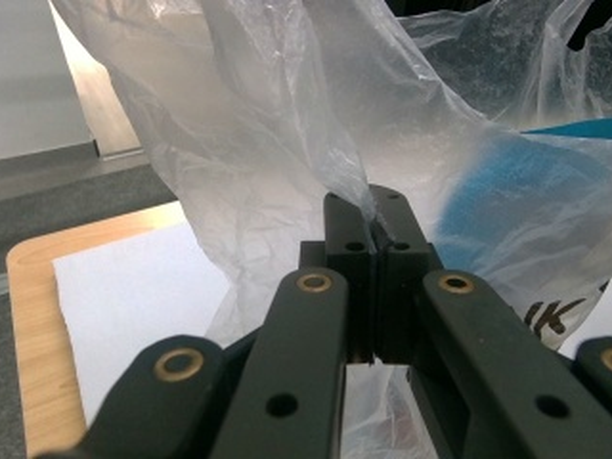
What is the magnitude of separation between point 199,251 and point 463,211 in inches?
14.43

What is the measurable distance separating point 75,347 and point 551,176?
0.383m

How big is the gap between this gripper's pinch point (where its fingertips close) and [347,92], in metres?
0.042

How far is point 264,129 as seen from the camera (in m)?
0.122

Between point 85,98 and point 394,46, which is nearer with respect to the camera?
point 394,46

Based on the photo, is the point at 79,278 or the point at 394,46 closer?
the point at 394,46

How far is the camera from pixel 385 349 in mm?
88

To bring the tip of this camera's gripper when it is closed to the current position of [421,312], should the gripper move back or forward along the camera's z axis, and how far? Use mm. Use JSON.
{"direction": "back", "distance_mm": 31}

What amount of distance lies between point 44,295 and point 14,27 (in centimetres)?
128.0

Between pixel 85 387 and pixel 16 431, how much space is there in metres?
0.754

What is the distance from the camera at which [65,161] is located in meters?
1.618

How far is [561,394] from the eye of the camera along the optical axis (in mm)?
50

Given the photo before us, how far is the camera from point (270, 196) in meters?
0.145

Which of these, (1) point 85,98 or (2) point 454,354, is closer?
(2) point 454,354

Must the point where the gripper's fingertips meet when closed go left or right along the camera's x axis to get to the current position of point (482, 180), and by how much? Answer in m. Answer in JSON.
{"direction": "right", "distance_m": 0.047}

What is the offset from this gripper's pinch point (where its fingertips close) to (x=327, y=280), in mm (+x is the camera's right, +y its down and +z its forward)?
(-8, 14, -28)

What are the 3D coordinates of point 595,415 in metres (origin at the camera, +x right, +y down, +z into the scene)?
(0.034, 0.022, 0.047)

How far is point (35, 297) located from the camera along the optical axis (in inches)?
16.66

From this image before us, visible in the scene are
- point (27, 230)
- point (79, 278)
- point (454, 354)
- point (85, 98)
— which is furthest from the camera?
point (85, 98)

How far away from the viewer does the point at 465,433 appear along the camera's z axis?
0.208 feet

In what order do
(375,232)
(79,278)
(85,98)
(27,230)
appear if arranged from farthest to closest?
(85,98) → (27,230) → (79,278) → (375,232)

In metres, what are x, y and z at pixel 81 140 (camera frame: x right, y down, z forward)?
(-0.849, -0.338, 1.625)

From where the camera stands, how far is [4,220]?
1378 mm

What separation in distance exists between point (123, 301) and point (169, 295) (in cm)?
4.1

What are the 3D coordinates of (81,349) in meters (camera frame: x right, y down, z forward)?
(-0.191, 0.102, 0.366)

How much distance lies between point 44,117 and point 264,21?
5.594 ft

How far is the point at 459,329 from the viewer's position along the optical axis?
63 mm
